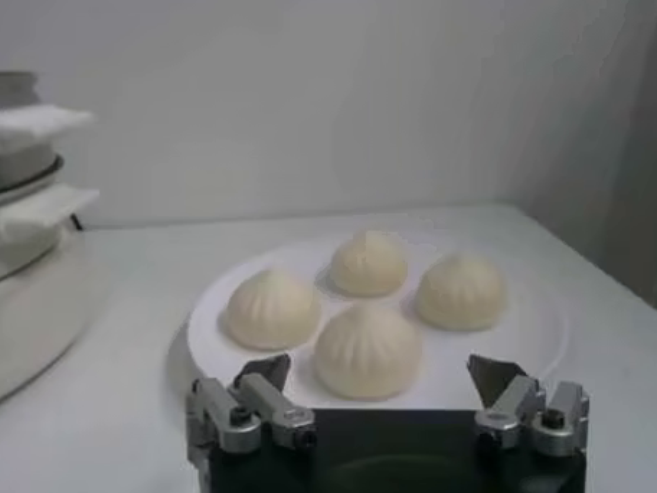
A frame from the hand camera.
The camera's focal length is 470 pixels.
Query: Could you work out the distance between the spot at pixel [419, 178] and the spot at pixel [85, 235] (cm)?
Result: roughly 49.7 cm
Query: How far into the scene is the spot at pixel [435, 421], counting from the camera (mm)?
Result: roughly 153 mm
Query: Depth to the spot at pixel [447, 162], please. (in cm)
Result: roughly 67.9 cm
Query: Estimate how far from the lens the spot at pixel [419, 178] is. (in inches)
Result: roughly 27.0 in
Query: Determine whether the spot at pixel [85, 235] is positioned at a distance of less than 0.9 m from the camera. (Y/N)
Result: Y
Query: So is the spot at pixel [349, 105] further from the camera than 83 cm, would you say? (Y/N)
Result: N
